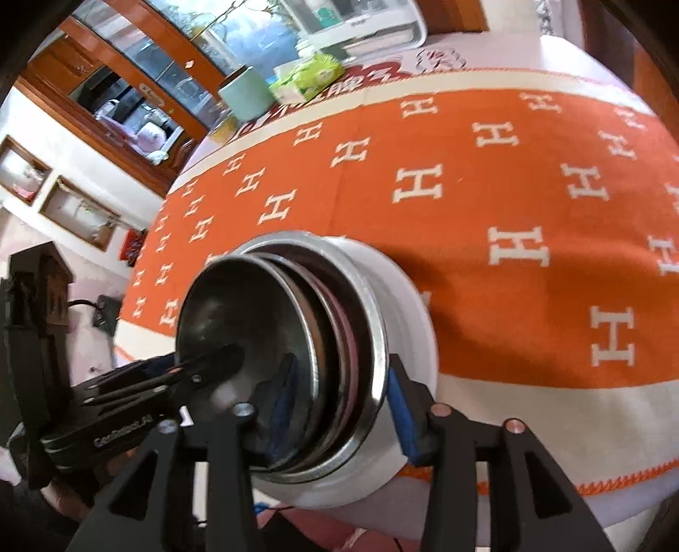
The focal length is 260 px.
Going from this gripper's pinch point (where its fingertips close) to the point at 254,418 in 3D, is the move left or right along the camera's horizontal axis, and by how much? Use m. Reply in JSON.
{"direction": "left", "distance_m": 0.029}

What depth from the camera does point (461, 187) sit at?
0.20 m

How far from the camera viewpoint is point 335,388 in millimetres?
103

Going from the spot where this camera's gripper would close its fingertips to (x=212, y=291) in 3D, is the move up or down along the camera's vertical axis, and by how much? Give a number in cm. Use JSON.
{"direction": "up", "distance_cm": 3.7}

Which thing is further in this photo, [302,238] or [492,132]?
[492,132]

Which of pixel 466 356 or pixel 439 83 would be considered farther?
pixel 439 83

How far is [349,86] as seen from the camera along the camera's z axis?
37.4 centimetres

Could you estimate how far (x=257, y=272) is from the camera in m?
0.14

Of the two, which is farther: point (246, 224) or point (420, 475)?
point (246, 224)

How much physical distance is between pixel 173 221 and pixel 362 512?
1.980ft

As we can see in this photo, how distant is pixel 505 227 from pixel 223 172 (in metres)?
0.49

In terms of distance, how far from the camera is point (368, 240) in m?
0.22

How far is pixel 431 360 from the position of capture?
0.15 m

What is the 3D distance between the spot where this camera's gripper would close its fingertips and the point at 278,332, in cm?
5.2

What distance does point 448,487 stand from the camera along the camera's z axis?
4.5 centimetres

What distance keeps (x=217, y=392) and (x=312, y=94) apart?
0.52 meters

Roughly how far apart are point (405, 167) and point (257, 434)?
25.6cm

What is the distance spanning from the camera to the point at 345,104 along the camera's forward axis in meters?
0.34

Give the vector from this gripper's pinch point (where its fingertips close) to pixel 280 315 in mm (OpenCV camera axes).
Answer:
(-38, -22, 29)

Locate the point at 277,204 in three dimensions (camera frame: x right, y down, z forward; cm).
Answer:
(-7.8, -11.0, 30.4)

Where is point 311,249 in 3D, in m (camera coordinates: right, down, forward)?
(-0.016, -0.024, 0.143)

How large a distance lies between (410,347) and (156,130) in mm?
1833

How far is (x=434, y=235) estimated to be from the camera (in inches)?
7.73

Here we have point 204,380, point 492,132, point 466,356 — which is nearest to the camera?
point 204,380

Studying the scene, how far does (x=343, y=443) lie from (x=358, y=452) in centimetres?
5.2

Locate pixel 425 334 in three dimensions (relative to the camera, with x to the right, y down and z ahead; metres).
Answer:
(0.053, 0.026, 0.154)

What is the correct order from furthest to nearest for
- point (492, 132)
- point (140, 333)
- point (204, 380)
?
point (140, 333) → point (492, 132) → point (204, 380)
